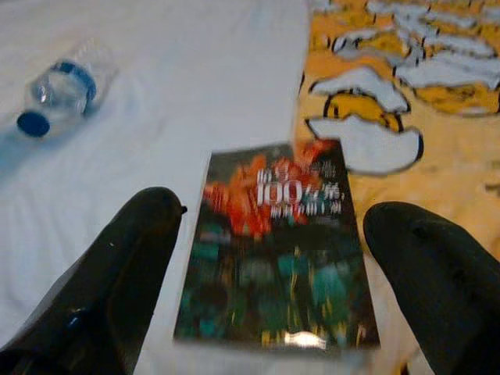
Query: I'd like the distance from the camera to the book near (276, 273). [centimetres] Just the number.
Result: 25.3
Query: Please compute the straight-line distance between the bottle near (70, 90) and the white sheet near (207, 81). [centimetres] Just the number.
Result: 19.2
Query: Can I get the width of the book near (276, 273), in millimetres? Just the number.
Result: 142
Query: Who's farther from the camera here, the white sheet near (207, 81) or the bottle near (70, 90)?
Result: white sheet
